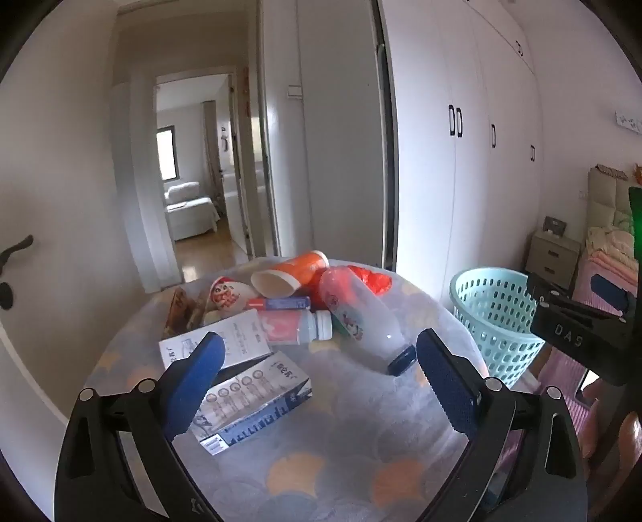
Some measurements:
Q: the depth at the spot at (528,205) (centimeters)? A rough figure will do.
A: 141 cm
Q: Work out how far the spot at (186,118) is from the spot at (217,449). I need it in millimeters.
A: 5568 mm
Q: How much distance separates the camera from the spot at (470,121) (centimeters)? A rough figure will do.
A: 77 cm
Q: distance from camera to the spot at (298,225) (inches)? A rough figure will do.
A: 49 in
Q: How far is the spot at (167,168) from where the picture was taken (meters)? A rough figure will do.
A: 4.14 m
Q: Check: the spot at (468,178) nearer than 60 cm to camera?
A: no
